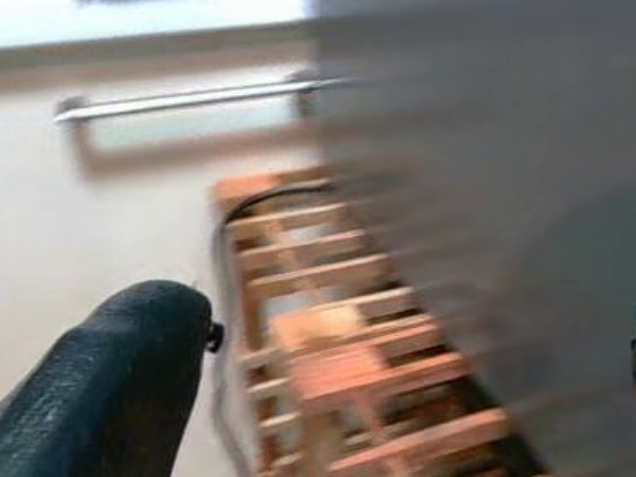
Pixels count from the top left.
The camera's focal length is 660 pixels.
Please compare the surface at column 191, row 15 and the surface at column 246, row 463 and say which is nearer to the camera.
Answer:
surface at column 191, row 15
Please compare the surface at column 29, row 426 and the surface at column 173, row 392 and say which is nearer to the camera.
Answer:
surface at column 29, row 426
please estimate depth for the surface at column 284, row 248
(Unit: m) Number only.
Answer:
0.506
